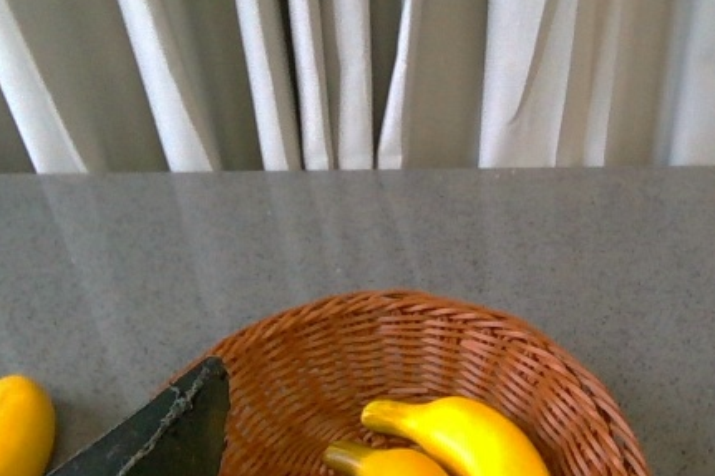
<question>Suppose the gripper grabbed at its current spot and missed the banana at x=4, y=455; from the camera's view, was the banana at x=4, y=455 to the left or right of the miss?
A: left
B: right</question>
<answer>A</answer>
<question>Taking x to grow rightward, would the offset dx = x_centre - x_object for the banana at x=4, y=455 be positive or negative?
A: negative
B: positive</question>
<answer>B</answer>
